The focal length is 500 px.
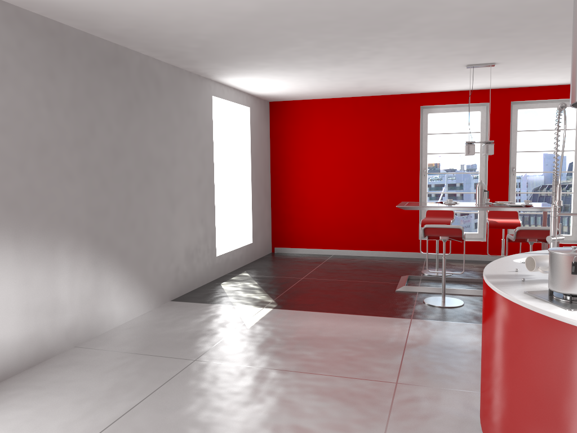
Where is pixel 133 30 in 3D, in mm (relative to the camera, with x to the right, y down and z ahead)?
(-1289, -1547, 4150)

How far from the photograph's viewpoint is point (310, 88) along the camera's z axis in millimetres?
7191

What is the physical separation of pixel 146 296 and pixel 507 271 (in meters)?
3.63

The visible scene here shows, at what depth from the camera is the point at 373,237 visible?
8202 millimetres

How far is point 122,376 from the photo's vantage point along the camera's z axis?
3508mm

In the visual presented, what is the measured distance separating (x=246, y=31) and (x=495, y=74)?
3619mm

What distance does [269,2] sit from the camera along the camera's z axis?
11.5ft

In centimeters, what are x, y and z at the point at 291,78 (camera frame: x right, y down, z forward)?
(4, -177, 638)

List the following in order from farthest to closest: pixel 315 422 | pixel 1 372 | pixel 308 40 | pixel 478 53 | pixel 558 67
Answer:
pixel 558 67 → pixel 478 53 → pixel 308 40 → pixel 1 372 → pixel 315 422

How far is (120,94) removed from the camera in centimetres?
465

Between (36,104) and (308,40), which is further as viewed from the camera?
(308,40)

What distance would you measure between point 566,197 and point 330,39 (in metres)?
4.90

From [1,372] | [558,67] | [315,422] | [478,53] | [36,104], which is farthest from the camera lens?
[558,67]

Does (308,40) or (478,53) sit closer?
(308,40)

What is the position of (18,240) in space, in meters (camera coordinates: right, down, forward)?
(-1.92, 0.17, 3.56)

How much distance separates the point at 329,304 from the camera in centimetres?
531

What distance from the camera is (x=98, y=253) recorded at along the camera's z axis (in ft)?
14.4

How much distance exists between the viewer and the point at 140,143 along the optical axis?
4.96m

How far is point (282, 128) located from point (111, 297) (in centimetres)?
478

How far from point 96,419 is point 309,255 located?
224 inches

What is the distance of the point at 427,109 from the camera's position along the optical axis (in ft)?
25.8

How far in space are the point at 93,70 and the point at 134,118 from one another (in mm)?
666

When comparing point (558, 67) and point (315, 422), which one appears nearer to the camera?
point (315, 422)
